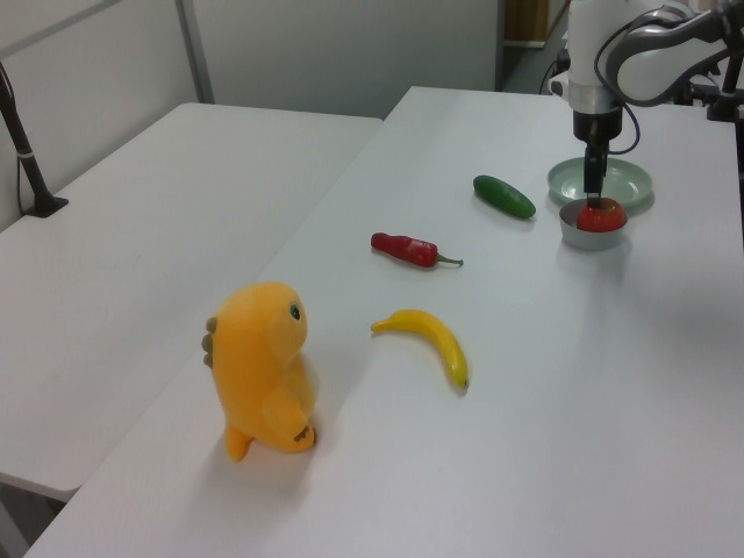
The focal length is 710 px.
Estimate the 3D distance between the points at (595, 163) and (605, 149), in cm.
5.3
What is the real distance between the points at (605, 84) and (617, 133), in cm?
9.9
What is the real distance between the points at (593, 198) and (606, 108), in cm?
15.6
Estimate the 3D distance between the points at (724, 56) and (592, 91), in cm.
20.8
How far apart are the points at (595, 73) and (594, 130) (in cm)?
9.7
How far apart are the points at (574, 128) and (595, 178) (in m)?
0.088
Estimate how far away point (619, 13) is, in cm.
99.1
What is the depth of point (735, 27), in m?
0.860
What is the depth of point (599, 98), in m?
1.067
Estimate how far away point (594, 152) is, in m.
1.137
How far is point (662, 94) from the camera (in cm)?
93.7
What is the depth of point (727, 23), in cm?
86.2
